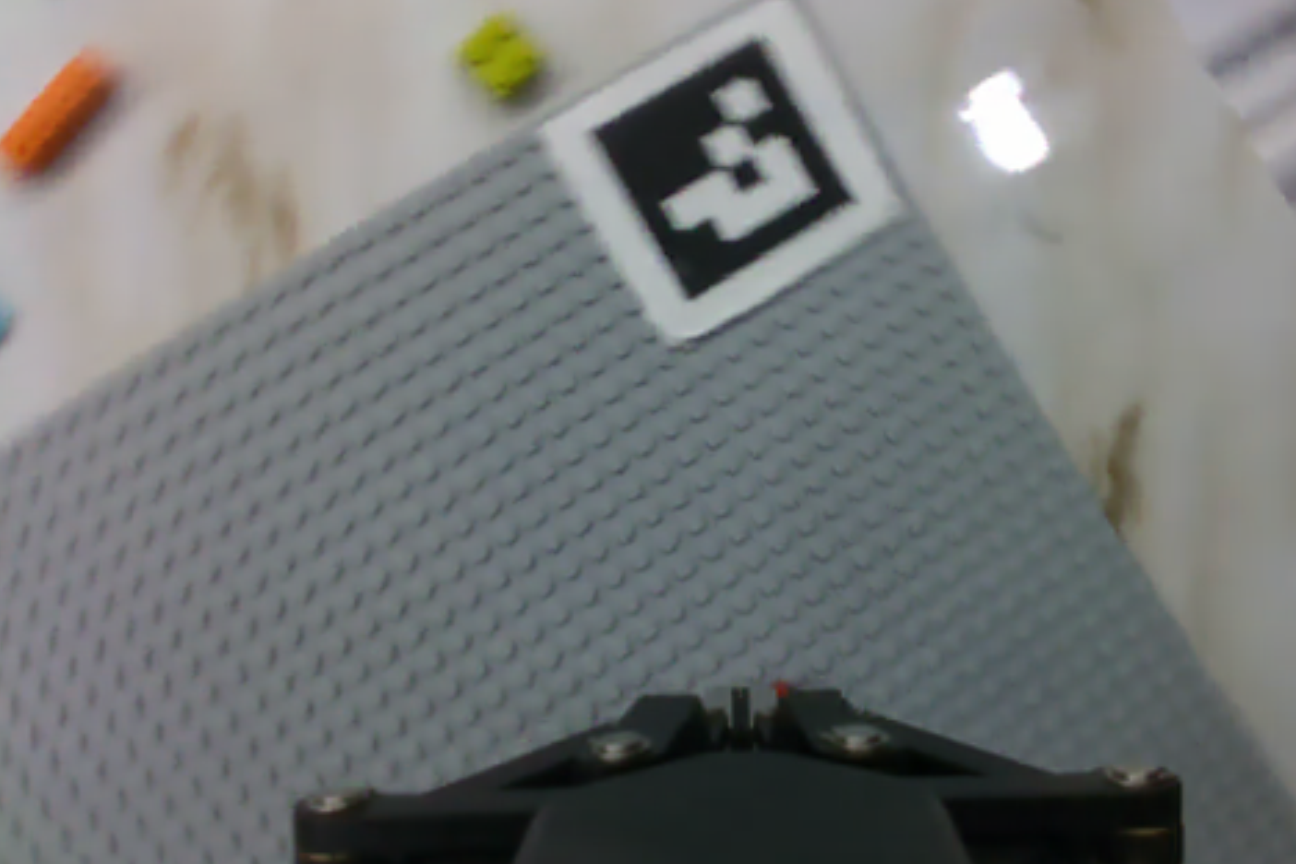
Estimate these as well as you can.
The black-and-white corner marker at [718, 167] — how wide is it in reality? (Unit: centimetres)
7.2 cm
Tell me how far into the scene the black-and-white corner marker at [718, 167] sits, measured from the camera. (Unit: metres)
0.315 m
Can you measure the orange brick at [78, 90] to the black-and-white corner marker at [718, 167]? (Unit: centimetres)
15.1 cm
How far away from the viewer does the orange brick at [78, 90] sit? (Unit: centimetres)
29.4 cm
